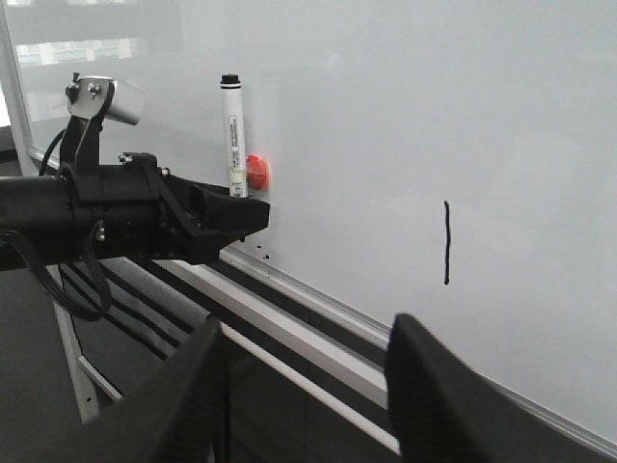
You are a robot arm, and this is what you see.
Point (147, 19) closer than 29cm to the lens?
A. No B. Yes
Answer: A
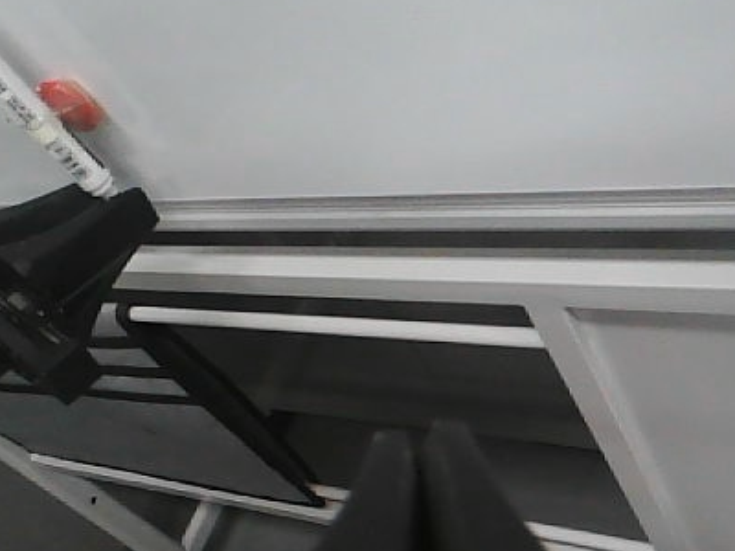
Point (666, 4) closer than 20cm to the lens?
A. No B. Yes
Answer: A
